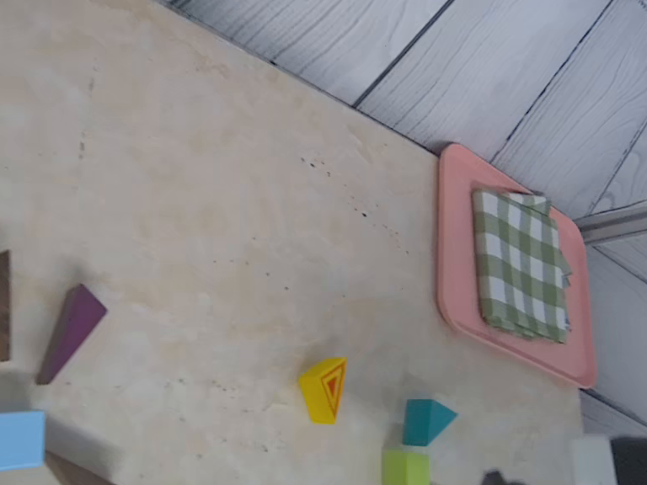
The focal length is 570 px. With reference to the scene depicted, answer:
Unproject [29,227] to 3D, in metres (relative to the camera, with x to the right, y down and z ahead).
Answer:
(-0.205, -0.008, 0.363)

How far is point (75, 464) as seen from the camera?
1.123ft

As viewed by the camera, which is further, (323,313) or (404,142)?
(404,142)

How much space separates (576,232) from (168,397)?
0.672 m

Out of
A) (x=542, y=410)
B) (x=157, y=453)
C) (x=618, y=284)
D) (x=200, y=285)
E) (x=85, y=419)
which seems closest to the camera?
(x=85, y=419)

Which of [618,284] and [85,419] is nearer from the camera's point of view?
[85,419]

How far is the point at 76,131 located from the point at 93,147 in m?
0.018

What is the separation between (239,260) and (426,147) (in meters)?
0.348

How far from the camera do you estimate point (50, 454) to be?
335mm

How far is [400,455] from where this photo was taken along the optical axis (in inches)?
21.61

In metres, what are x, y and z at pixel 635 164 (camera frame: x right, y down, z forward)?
(0.389, -0.102, 0.829)

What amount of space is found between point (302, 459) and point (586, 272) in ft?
1.804

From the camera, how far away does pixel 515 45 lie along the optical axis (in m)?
0.624

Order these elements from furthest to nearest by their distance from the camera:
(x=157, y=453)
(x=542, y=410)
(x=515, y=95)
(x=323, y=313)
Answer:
1. (x=542, y=410)
2. (x=515, y=95)
3. (x=323, y=313)
4. (x=157, y=453)

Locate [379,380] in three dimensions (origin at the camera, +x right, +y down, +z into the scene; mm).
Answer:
(46, 120, 582)

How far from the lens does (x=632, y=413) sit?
0.781 m

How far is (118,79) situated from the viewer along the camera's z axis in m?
0.433

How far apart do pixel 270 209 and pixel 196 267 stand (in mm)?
101

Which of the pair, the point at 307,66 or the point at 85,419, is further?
the point at 307,66

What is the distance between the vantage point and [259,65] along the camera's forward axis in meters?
0.553

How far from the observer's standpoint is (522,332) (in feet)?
2.443

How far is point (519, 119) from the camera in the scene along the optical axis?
2.388 feet

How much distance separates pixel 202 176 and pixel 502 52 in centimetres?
35.0
